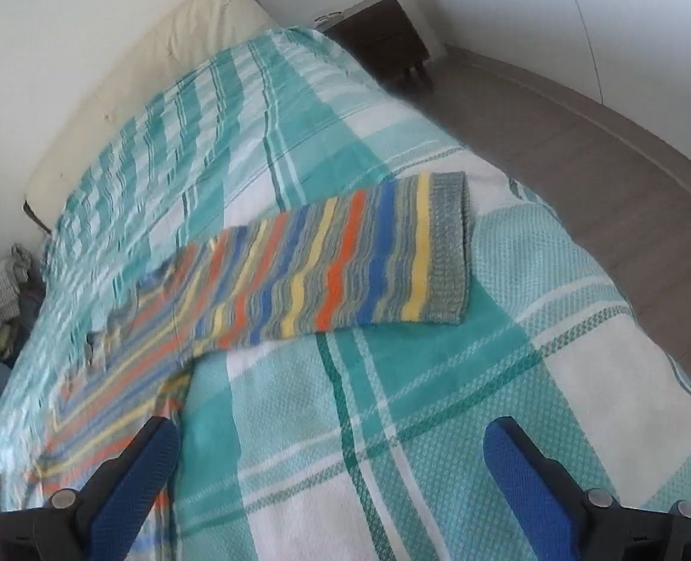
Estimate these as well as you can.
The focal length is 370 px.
Measured from the camera, the spot at <267, 538> is 15.3 centimeters away.
The spot at <272, 507> appears at a camera distance of 16.3 centimeters.
From the spot at <456, 90> to the spot at <460, 131> it is 33.0 centimeters.
The estimated depth of the spot at <374, 96> from the camera is 40.9 centimeters.
The estimated distance from the spot at <62, 135> to the spot at <272, 507> is 199.9 centimeters.
The estimated depth of the spot at <387, 46> from the camera is 125.3 centimeters.
The camera's distance to the spot at <62, 135> comes out to 132.5 centimeters.
